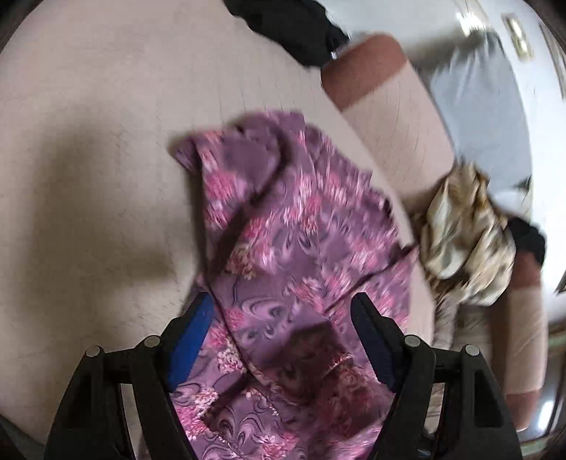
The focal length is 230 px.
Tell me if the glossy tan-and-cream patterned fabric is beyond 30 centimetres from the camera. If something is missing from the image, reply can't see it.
yes
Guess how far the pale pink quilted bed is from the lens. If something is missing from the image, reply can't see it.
can't see it
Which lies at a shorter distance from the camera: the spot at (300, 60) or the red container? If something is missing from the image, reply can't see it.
can't see it
